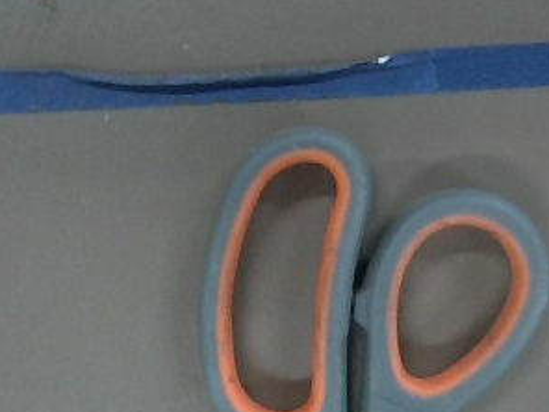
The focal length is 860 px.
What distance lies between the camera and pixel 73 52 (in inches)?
7.87

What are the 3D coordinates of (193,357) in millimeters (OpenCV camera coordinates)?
(-19, 36, 201)

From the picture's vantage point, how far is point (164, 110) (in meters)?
0.200

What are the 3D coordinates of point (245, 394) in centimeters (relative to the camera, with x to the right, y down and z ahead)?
(-0.7, 4.4, 19.7)

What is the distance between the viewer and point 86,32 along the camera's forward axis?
0.200 m

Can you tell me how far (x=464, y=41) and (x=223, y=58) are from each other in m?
0.055

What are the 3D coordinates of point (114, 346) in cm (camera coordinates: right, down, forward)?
(-3.7, 3.3, 20.2)

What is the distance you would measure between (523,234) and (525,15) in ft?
0.163

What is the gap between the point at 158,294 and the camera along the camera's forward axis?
0.659 feet

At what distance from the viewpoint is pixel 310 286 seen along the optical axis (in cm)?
20.1

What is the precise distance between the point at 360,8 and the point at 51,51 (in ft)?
0.229

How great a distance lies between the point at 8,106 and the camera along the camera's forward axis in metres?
0.200

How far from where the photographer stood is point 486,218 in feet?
0.635

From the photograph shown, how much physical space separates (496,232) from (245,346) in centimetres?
6.4

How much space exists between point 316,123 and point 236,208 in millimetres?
27

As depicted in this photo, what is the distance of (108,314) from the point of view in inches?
7.93

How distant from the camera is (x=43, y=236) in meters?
0.201

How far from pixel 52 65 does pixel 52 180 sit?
26 millimetres
